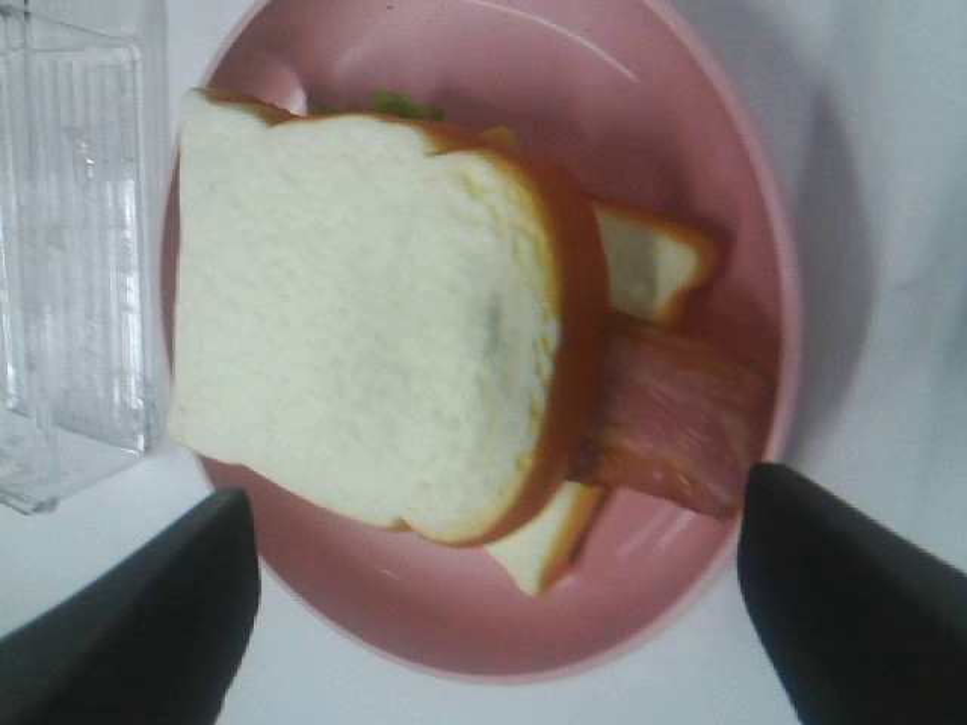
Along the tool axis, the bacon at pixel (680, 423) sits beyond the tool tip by 5.4 cm.
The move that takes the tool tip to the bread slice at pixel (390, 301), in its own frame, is 2.0 cm to the left, 1.7 cm up and 6.6 cm forward.
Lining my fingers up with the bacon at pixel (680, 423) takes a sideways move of 4.7 cm to the right.
